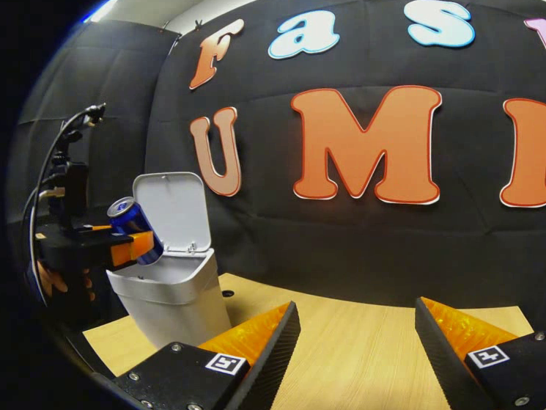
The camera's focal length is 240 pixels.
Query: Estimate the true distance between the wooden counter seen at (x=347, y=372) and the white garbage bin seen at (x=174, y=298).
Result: 37.7 centimeters
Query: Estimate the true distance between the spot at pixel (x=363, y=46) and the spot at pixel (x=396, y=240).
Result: 57.8 centimeters
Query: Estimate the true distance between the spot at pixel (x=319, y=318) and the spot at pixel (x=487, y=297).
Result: 48.7 centimeters
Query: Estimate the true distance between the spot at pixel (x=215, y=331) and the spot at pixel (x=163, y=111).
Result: 99.2 centimeters
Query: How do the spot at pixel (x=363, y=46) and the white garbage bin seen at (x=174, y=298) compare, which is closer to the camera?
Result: the white garbage bin seen at (x=174, y=298)
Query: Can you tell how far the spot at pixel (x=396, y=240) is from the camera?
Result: 50.2 centimeters
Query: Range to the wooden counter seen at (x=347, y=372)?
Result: 36.2 centimeters
